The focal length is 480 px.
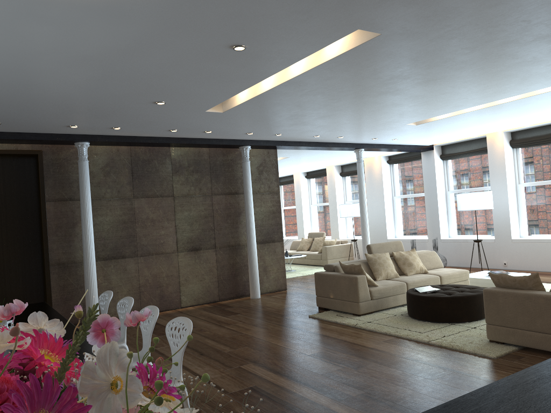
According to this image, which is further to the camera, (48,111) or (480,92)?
(480,92)

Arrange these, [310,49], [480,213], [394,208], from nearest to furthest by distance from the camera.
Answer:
[310,49]
[480,213]
[394,208]

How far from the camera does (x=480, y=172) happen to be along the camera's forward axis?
11.2 m

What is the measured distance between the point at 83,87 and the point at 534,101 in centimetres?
642

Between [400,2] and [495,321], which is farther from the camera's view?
[495,321]

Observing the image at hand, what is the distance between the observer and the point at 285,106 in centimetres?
648

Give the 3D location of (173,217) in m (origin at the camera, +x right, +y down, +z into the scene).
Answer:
(-1.82, 0.20, 8.53)

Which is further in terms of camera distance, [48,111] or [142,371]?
[48,111]

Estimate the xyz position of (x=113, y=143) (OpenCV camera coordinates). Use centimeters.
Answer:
(-263, -103, 775)

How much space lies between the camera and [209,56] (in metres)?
4.29

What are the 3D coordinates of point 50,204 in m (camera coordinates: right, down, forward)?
(-3.52, -0.03, 7.45)

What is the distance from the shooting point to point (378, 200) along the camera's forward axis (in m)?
13.5

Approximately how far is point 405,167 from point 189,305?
7.41m

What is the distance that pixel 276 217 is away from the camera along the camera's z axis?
9724 millimetres

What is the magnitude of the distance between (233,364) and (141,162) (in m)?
4.48

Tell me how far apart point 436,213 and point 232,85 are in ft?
26.7

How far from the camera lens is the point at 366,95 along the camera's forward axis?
6.20 metres

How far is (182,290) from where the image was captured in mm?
8548

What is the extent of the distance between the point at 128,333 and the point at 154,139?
316 centimetres

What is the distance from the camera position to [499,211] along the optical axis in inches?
413

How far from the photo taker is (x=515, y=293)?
480cm

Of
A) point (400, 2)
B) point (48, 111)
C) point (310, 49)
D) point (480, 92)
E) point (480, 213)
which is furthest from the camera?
point (480, 213)

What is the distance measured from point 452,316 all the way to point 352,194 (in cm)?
915
